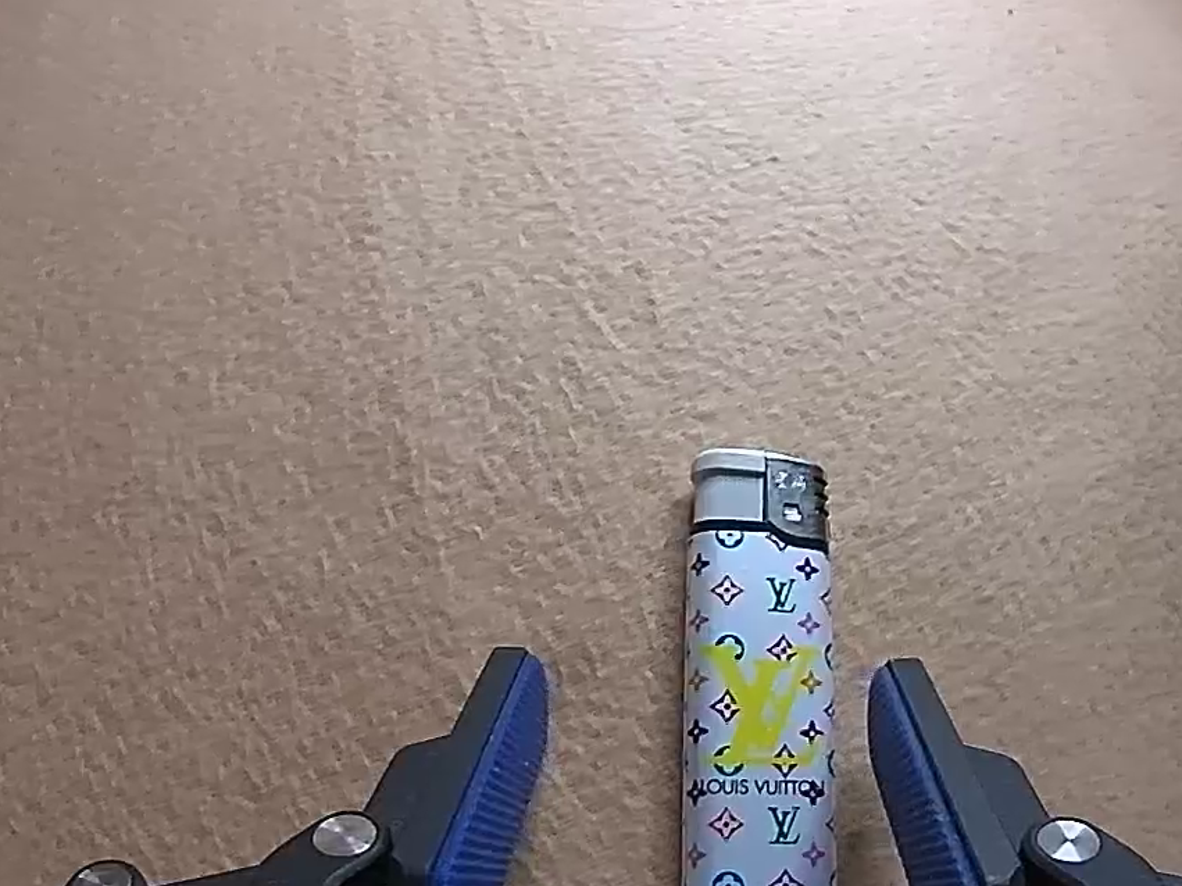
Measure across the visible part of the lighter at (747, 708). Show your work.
Actual size: about 2.2 cm
Edges: (682, 708), (834, 708)
Size in pixels = 834 - 682 = 152 px
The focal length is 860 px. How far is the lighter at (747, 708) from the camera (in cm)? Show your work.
Depth = focal length * actual size / size in pixels = 860 * 2.2 / 152 = 12.4 cm
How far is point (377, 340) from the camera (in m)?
0.149
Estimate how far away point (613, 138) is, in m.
0.185
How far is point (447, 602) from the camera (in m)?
0.130
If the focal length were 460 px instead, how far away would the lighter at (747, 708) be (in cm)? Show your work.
Depth = focal length * actual size / size in pixels = 460 * 2.2 / 152 = 6.7 cm
